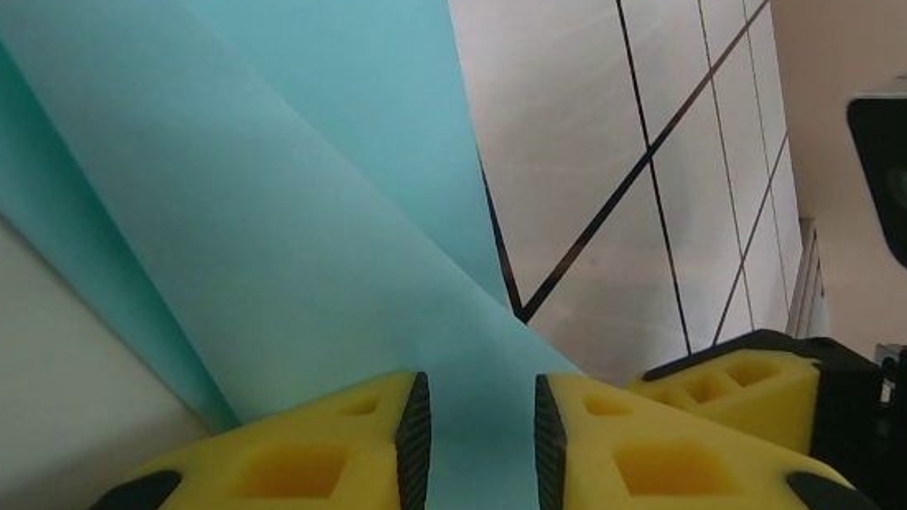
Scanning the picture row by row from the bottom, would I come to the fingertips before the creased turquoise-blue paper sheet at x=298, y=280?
yes
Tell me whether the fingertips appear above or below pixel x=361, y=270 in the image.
below
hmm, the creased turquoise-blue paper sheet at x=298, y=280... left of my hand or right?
left
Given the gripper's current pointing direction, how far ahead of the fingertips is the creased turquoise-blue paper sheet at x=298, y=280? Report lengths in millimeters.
6
